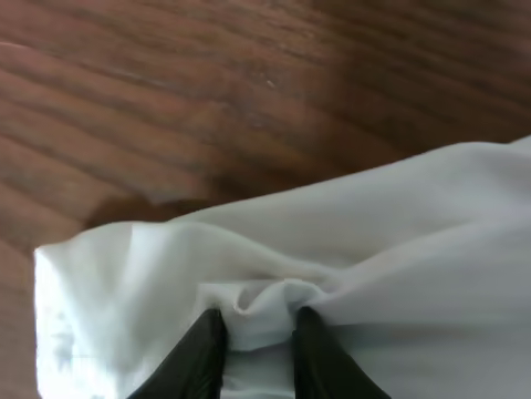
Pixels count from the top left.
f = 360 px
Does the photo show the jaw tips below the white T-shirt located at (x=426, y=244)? Yes
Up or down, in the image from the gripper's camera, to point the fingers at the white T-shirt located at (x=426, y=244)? Up
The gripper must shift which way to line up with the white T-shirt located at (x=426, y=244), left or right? Right
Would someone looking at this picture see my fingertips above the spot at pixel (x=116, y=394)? Yes
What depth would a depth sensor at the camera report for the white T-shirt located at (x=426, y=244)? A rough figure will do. 10 cm
